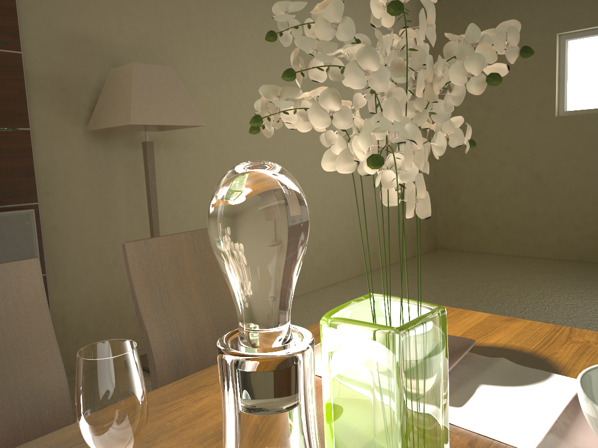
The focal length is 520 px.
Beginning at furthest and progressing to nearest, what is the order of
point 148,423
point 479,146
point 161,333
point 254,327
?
point 479,146 > point 161,333 > point 148,423 > point 254,327

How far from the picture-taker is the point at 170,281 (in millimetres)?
1495

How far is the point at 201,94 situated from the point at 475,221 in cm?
384

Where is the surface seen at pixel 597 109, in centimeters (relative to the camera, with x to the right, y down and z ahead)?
(304, -117, 527)

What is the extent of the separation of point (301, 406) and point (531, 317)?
3.92 metres

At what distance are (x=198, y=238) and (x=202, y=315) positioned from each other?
0.77 ft

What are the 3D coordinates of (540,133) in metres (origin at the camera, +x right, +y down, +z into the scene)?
(2.60, -0.98, 5.57)

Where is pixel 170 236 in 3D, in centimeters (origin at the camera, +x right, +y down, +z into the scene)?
(-38, 4, 152)

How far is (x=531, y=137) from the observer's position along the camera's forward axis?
564cm

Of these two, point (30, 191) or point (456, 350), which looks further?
point (30, 191)

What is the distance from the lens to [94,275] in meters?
3.18

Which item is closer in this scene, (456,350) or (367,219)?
(456,350)

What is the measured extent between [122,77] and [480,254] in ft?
15.3

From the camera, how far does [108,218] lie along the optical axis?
323 centimetres

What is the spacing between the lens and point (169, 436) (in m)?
0.83

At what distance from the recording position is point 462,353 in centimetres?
102

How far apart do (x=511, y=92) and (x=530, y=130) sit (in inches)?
19.0

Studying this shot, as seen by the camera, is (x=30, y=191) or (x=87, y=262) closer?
(x=30, y=191)

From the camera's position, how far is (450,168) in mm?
6306

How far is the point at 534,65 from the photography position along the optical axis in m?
5.53

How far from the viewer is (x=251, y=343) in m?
0.26

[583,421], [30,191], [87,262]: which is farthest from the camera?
[87,262]

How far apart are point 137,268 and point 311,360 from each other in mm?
1249
